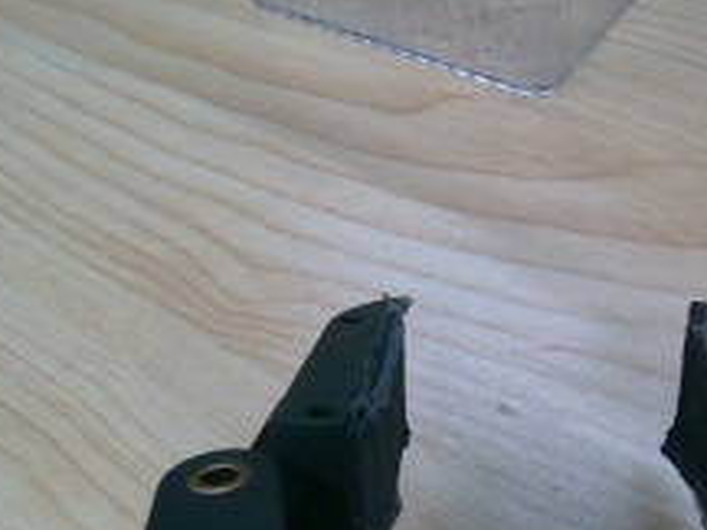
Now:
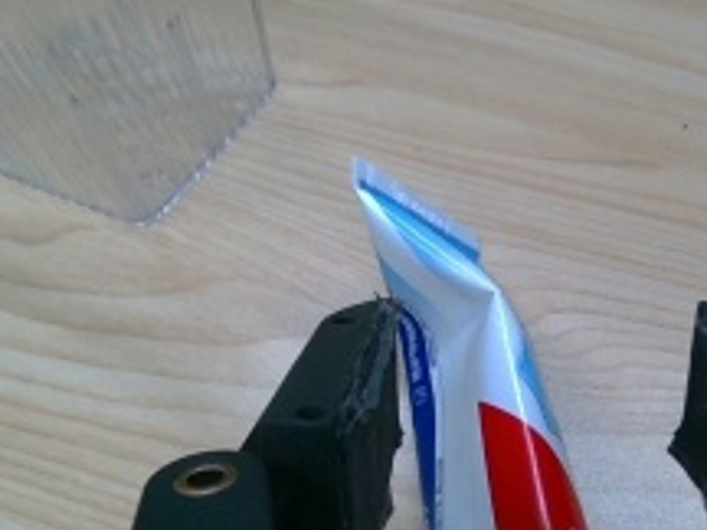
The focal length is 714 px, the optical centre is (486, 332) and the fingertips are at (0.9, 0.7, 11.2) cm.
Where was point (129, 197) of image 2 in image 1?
[512, 66]
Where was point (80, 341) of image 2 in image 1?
[484, 230]
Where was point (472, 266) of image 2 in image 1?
out of view
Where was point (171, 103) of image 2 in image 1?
out of view
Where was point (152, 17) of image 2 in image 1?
out of view
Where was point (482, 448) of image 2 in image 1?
out of view
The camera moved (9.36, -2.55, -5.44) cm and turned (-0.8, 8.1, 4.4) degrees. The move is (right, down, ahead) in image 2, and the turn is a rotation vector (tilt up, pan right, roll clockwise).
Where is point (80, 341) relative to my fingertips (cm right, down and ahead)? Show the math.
In image 1: (484, 230)
Lens distortion: small
Corrected for the turn = (484, 230) rotated by (0.8, -8.1, -4.4) degrees = (374, 223)
Shift in x = 374 − 80 = 294 px
Pixels from centre = 374 − 486 = -112 px
Depth = (focal length × move right − pixels from centre × move ahead) / shift = (714 × 9.36 − (-112) × (-5.44)) / 294 = (6683.04 − 609.28) / 294 = 6073.76 / 294 = 20.7 cm
Right of the camera = (x − centre x) × depth / focal length = (80 − 486) × 20.7 / 714 = -11.8 cm
Down from the camera = (y − centre y) × depth / focal length = (341 − 332) × 20.7 / 714 = 0.3 cm
From the fingertips = (right, down, depth) − fingertips = (-11.8, 0.3, 20.7) − (0.9, 0.7, 11.2) = (-12.7, -0.4, 9.5) cm
Between the fingers? no
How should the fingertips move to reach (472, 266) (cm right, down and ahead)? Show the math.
In image 1: out of view, so can't triangulate
Depth by eye ≈ 16.3 cm
Right of the camera = (x − centre x) × depth / focal length = (472 − 486) × 16.3 / 714 = -0.3 cm
Down from the camera = (y − centre y) × depth / focal length = (266 − 332) × 16.3 / 714 = -1.5 cm
From the fingertips = (right, down, depth) − fingertips = (-0.3, -1.5, 16.3) − (0.9, 0.7, 11.2) = (-1.2, -2.2, 5.1) cm
Between the fingers? no
